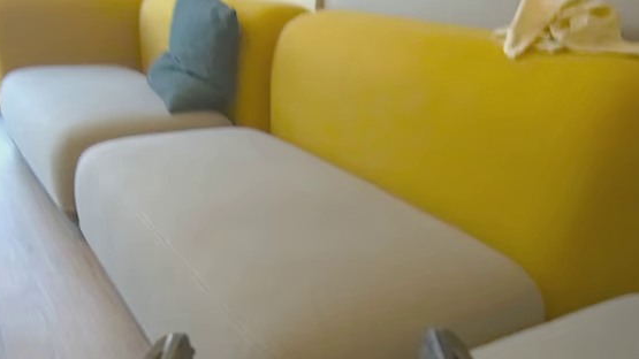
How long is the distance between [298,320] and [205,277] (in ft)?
0.647

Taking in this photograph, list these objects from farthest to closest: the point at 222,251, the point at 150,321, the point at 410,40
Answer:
the point at 410,40 > the point at 150,321 > the point at 222,251

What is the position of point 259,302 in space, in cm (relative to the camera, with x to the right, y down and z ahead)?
(-8.5, 17.9, 81.2)

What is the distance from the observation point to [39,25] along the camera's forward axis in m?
2.407

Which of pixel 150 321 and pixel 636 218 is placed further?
pixel 150 321

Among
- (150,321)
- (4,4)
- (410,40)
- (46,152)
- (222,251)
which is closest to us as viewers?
(222,251)

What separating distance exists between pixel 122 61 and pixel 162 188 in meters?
1.560

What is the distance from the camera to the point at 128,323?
132.4cm

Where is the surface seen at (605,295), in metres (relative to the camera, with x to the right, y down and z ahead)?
(0.492, 0.200, 0.980)

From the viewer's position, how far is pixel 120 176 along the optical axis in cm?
127.4

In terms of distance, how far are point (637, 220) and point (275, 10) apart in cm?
118.4

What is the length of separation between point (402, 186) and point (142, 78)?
127.3 centimetres

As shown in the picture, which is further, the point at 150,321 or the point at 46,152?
the point at 46,152

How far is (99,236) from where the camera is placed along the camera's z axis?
4.484 feet

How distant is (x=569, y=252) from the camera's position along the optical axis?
3.133 ft

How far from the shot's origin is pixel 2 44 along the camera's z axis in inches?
93.39

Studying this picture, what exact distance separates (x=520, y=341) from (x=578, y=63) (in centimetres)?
48.1

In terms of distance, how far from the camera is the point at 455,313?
33.37 inches

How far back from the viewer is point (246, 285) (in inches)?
33.52

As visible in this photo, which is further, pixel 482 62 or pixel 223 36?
pixel 223 36

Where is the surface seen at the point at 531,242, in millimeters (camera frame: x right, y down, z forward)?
(368, 111, 998)

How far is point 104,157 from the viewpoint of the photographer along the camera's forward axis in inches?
55.01

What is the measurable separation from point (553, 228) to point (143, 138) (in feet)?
3.290
